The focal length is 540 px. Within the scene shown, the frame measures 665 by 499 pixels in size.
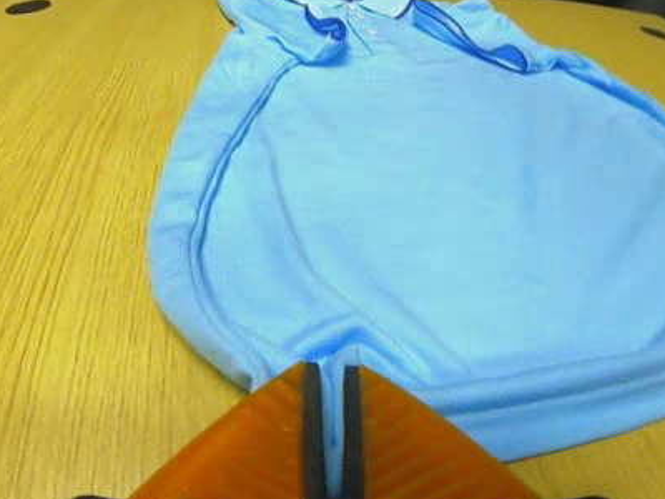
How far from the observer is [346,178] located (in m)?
0.273

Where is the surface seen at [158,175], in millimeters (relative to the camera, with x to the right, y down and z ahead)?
(-90, -41, 261)

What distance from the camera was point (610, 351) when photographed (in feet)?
0.634

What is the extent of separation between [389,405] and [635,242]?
0.628 feet

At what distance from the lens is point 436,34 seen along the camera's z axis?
1.496ft

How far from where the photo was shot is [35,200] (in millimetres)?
235

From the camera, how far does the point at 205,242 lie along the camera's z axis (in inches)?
8.85

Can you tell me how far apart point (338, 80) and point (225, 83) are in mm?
83

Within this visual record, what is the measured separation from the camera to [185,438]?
0.156 metres

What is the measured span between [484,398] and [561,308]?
0.073 metres

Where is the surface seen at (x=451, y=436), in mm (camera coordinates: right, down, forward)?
(28, 52, 118)

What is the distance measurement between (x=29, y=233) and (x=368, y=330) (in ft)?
0.518

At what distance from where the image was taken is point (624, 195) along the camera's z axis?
28.0 centimetres

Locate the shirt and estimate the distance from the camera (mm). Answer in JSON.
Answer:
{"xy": [438, 218], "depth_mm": 254}

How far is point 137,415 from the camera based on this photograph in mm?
160

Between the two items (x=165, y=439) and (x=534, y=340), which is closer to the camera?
(x=165, y=439)

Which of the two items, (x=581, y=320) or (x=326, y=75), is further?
(x=326, y=75)
